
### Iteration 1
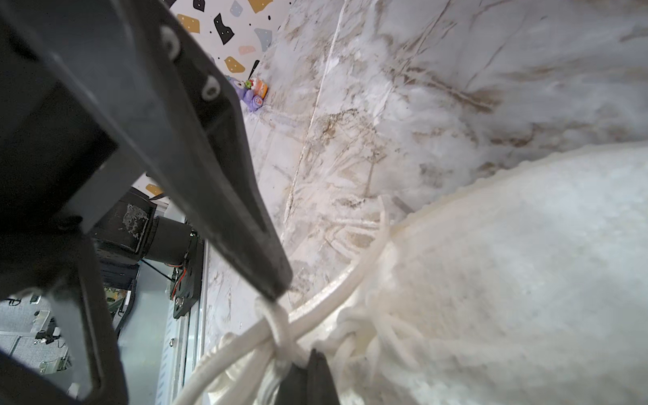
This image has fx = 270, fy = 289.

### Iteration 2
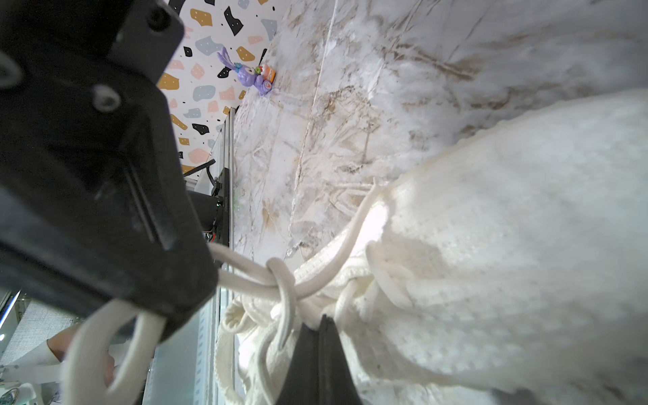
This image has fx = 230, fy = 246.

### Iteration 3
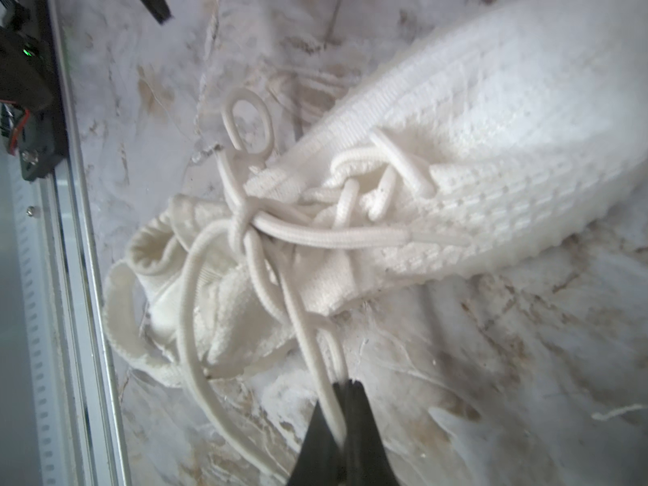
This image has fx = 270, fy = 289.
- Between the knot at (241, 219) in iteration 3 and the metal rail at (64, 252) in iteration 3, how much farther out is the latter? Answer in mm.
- around 195 millimetres
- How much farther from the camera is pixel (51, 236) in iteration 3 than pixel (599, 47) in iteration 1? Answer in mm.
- 164 millimetres
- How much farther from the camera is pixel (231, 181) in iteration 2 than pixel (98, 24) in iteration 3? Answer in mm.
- 185 millimetres
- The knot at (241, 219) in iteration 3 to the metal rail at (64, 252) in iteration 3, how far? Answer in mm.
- around 294 millimetres
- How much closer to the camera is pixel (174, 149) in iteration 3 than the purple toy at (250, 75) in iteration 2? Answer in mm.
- 173 millimetres
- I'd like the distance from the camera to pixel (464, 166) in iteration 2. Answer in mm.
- around 92 millimetres
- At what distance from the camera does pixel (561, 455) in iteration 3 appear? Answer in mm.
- around 98 millimetres
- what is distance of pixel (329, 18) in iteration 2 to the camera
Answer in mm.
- around 289 millimetres
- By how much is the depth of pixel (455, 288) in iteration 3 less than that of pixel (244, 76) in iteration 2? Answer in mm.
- 262 millimetres
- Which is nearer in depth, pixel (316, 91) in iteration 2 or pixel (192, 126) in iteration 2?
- pixel (316, 91) in iteration 2
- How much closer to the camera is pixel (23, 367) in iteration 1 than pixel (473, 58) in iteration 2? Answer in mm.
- 71 millimetres
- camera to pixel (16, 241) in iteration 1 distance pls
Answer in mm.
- around 81 millimetres
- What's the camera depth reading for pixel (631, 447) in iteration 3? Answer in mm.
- around 89 millimetres
